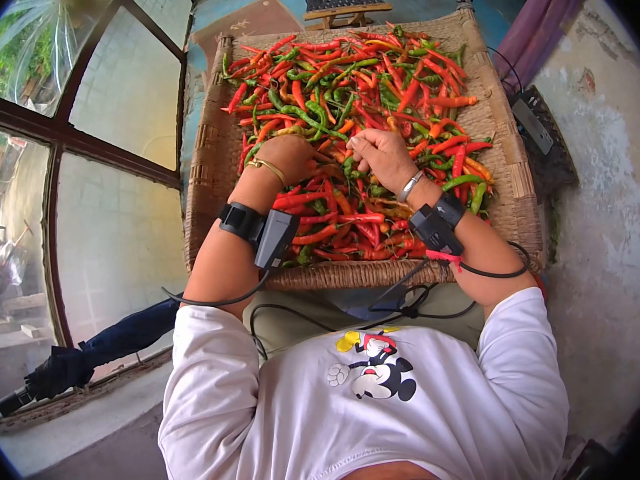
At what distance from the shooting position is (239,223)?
27.1cm

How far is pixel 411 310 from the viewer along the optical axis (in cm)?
40.9

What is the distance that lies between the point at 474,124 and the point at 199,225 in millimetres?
537

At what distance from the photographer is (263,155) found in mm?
300

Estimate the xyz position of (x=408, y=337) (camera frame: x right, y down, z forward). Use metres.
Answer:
(0.113, 0.125, 0.283)

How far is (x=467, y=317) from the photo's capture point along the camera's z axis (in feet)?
1.196

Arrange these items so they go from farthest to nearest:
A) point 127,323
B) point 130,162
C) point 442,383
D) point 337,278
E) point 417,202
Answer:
point 130,162 > point 127,323 > point 337,278 > point 417,202 > point 442,383

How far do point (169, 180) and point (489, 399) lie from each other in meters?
1.058

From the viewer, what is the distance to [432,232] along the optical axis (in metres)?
0.243

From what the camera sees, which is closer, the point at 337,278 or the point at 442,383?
the point at 442,383

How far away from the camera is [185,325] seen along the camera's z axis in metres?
0.236

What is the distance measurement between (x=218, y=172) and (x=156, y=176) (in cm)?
55.1

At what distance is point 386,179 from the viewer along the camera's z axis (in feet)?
0.967

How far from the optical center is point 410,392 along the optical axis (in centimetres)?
19.9

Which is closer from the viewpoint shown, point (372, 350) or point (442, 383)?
point (442, 383)

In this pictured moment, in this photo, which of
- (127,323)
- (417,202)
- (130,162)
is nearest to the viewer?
(417,202)

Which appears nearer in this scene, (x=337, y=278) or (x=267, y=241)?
(x=267, y=241)

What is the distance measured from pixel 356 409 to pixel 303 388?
0.060 meters

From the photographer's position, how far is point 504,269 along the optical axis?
0.230m

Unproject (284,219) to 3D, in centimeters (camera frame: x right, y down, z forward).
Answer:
(-4.0, -2.3, 27.0)

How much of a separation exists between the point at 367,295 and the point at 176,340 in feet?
1.969

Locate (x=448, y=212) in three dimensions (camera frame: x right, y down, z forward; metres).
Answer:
(0.154, -0.032, 0.267)

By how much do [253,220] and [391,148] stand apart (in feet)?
0.626
